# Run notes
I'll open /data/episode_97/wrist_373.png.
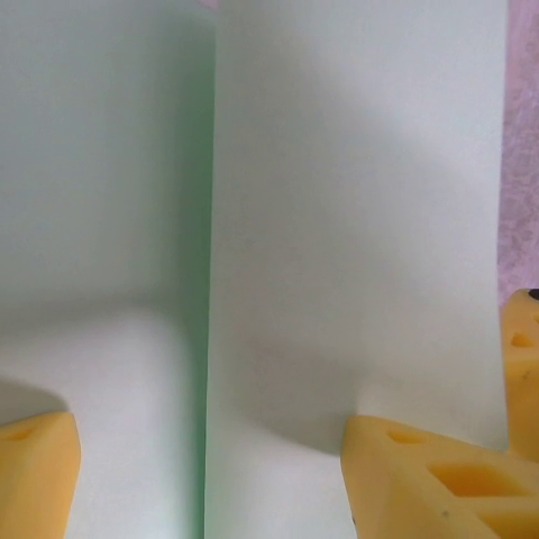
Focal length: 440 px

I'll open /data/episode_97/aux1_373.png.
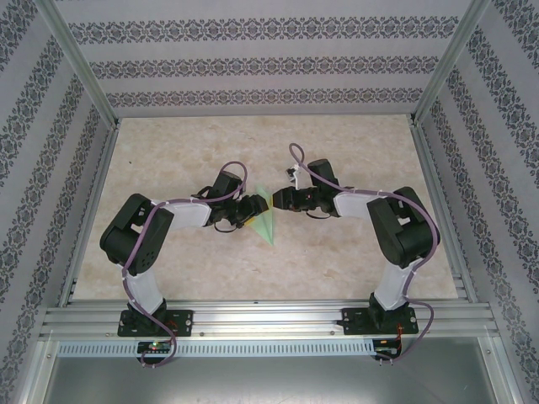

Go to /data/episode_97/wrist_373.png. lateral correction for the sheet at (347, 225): 0.027 meters right
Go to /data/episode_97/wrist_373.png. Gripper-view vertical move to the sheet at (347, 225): up
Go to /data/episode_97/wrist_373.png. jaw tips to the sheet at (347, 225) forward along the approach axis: 0.015 meters
